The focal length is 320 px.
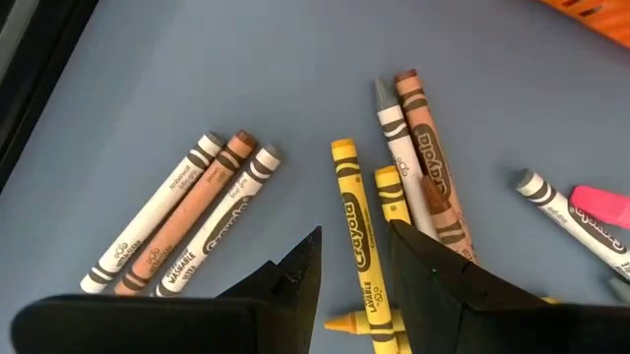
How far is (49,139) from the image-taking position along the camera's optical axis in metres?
0.12

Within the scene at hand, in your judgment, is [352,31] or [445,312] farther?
[352,31]

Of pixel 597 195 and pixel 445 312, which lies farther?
pixel 597 195

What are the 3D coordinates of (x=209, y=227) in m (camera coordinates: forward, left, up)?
(0.117, 0.040, -0.017)

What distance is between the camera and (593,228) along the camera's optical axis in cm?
11.5

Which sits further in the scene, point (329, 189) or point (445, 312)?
point (329, 189)

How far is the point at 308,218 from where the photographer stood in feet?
0.41

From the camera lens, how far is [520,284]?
125 millimetres

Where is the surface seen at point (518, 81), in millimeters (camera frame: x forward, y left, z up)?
(118, -75, 37)

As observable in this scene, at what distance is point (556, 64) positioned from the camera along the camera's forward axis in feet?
0.39

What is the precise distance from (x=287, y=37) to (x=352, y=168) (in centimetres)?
5.4

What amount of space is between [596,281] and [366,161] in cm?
10.2

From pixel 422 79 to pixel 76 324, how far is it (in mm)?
119

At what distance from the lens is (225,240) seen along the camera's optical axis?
12.5 cm

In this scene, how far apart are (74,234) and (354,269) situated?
11.2 centimetres

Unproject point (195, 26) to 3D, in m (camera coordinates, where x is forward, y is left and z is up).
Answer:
(0.118, 0.046, 0.058)

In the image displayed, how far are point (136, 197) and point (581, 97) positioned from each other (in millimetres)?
174

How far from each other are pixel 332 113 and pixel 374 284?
6.4cm

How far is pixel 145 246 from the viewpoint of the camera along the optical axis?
0.404ft

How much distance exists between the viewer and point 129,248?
0.12 metres

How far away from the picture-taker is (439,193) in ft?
0.36
